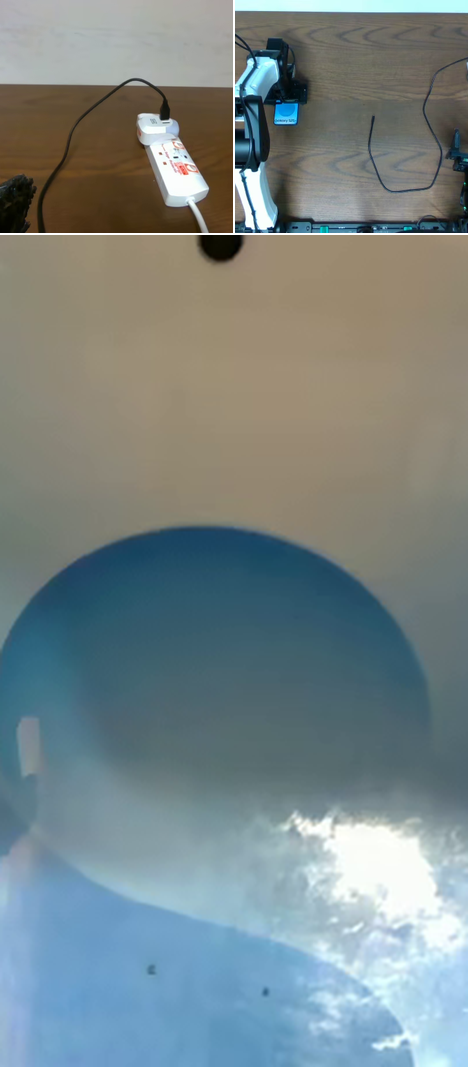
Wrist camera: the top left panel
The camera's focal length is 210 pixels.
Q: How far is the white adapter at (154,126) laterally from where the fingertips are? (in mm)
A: 40 to the right
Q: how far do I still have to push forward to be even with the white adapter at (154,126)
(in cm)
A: 24.0
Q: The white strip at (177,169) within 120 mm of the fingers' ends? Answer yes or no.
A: no
